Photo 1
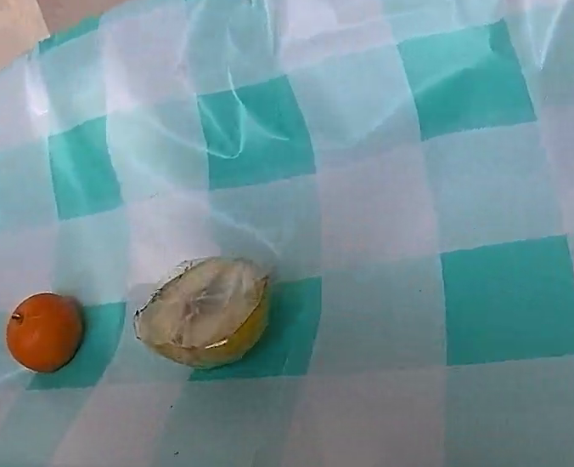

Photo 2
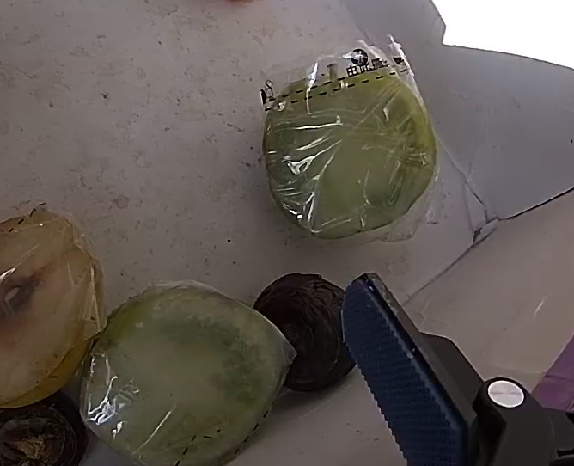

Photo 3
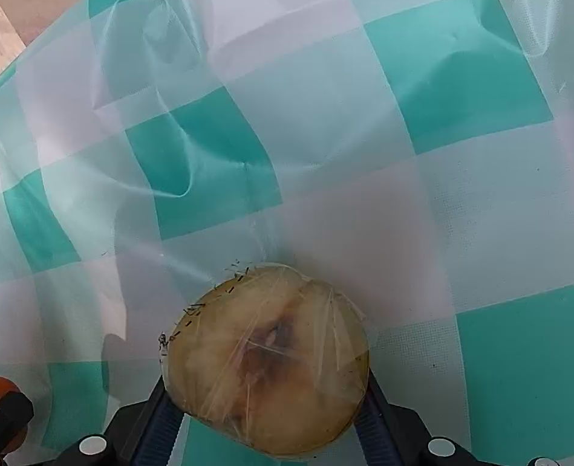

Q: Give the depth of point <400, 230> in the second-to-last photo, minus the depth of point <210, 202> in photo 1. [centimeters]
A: -9.4
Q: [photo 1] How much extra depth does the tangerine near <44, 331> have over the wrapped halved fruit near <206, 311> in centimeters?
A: 3.8
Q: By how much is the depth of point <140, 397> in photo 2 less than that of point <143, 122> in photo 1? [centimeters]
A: 13.9
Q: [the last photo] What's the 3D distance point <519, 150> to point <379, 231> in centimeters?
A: 6.1
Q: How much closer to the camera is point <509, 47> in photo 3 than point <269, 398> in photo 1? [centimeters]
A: 9.3
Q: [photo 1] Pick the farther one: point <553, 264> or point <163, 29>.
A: point <163, 29>
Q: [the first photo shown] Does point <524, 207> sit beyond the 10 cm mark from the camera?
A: yes
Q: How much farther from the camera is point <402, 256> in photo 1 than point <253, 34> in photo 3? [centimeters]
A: 10.4
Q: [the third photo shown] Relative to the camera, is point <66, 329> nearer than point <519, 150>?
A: no
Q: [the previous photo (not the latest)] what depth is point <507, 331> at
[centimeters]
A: 13.1
